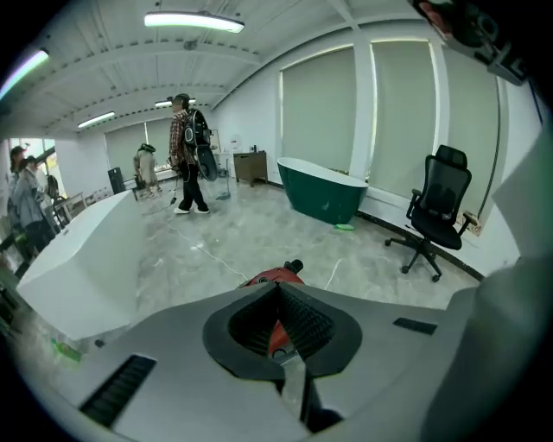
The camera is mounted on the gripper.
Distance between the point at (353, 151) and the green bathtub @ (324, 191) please about 84 centimetres
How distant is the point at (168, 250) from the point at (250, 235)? about 87 centimetres
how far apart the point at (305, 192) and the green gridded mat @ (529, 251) not visible
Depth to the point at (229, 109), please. about 322 centimetres
